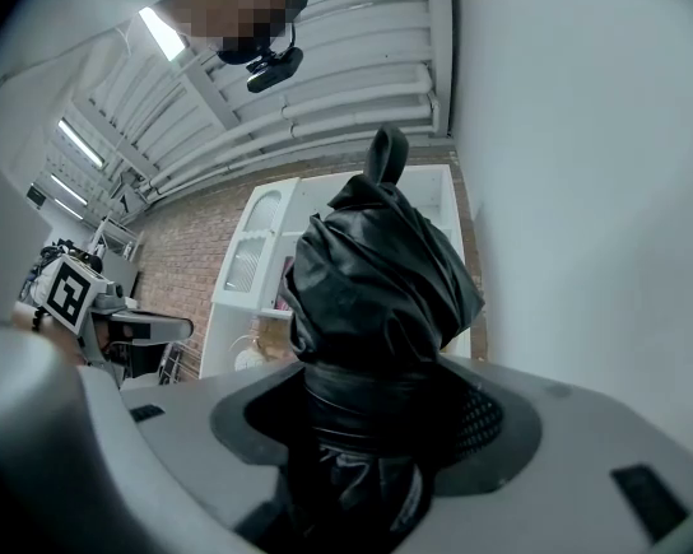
- Kindly provide the distance between the surface at 210,223 and the surface at 543,256. Answer in centimeters. Answer in a sentence.
- The 3D distance between the surface at 210,223 and the surface at 543,256 comes to 227.5 centimeters.
- Kindly provide the distance between the surface at 329,120 and the surface at 352,97. Answer in centimeters. Answer in a sentence.
- The 3D distance between the surface at 329,120 and the surface at 352,97 comes to 25.5 centimeters.
- Kindly provide the distance between the surface at 511,163 and the surface at 427,159. Answer in centimeters. Answer in a sentence.
- The 3D distance between the surface at 511,163 and the surface at 427,159 comes to 86.0 centimeters.
- From the camera's point of view, which is nearer: the surface at 511,163 or the surface at 352,97? Answer in a sentence.
- Depth-wise, of the surface at 511,163 and the surface at 352,97, the nearer is the surface at 511,163.
- With the surface at 480,206 as zero, what's the depth of the surface at 329,120, in centimeters? Answer in a sentence.
- With the surface at 480,206 set to zero depth, the surface at 329,120 sits at 36.8 centimeters.
- Does the surface at 543,256 or the surface at 427,159 sit farther from the camera? Answer in a sentence.
- Seen from the camera, of the surface at 543,256 and the surface at 427,159 the further one is the surface at 427,159.
- Say the depth of the surface at 210,223. Answer in centimeters. Answer in a sentence.
- The distance from the camera to the surface at 210,223 is 165.1 centimeters.
